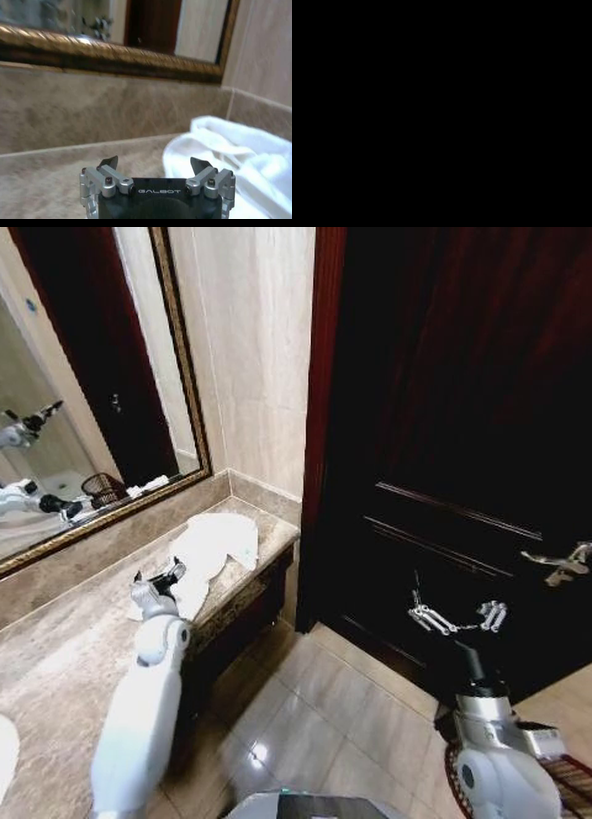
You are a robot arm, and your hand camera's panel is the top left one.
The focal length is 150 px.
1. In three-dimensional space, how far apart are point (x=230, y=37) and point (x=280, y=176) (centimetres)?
32.4 centimetres
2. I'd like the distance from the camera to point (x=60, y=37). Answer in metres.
0.279 metres
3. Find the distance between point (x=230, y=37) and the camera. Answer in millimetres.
451 millimetres
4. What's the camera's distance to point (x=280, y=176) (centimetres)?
23.6 centimetres
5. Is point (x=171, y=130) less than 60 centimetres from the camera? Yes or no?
yes
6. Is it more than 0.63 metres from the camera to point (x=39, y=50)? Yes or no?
no
